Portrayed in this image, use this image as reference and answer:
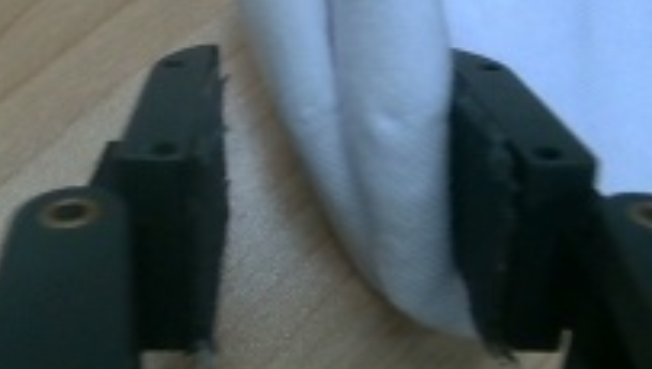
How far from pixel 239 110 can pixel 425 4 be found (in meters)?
0.039

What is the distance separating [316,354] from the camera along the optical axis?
0.106m

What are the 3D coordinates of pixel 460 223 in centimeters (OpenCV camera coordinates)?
(1.7, 0.5, 9.0)

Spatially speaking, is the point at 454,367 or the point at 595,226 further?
the point at 454,367

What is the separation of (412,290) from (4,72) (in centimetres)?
7.5

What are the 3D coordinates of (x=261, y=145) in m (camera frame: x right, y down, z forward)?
(-0.011, -0.006, 0.115)

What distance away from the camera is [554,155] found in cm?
7.8

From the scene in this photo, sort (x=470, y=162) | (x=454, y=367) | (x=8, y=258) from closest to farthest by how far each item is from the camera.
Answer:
(x=8, y=258) → (x=470, y=162) → (x=454, y=367)

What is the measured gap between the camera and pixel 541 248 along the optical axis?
0.079 m

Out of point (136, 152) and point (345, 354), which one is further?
point (345, 354)

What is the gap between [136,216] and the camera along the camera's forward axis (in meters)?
0.076

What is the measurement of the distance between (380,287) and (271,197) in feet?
0.078

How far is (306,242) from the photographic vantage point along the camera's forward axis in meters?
0.111

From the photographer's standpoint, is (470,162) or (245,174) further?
(245,174)

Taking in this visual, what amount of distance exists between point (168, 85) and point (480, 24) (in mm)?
55

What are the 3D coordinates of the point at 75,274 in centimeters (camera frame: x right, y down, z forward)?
(-2.3, 0.8, 6.5)

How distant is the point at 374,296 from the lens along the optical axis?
0.110 m

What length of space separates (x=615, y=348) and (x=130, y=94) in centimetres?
8.0

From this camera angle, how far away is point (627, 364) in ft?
0.241

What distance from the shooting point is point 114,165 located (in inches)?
2.93

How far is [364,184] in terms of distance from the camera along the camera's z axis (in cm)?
9.2

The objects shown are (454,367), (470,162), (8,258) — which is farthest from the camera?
(454,367)

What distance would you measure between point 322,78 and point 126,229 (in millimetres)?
37
